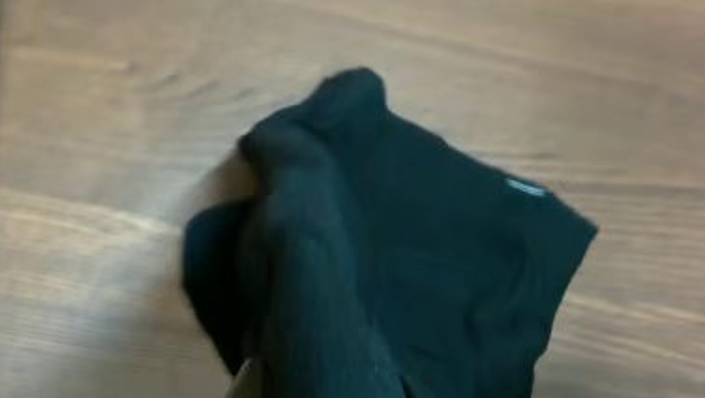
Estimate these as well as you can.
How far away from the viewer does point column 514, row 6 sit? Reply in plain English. Point column 514, row 6 sits 0.600 m from the camera.
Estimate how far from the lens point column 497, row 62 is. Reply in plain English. Point column 497, row 62 sits 0.571 m from the camera.
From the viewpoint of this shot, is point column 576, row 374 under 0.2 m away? No.
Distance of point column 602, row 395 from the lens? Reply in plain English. In camera coordinates, point column 602, row 395 has a depth of 0.497 m.
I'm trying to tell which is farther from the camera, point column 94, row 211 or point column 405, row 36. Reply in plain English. Of point column 94, row 211 and point column 405, row 36, the camera is farther from point column 405, row 36.
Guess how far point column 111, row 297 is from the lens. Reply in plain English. Looking through the camera, point column 111, row 297 is about 0.404 m away.
